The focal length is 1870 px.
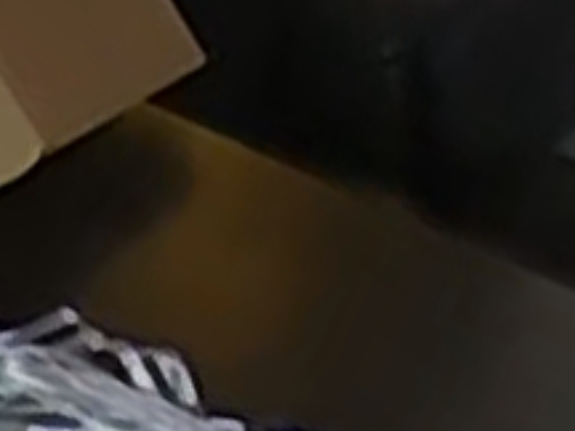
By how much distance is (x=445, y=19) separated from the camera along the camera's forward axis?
138.9 cm

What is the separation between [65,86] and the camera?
845 millimetres

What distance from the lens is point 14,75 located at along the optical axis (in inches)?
33.22

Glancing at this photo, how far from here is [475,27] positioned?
138.5cm

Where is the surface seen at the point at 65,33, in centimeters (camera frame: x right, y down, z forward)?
(-9.8, -8.1, 82.8)

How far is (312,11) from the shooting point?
115.4cm

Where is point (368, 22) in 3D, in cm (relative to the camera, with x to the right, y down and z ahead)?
(4.9, -11.8, 115.4)

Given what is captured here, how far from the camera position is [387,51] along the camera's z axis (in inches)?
46.22

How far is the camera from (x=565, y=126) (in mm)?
1516

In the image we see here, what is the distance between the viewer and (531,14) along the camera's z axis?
1376 mm

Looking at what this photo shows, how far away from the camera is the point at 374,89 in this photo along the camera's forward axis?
47.51 inches
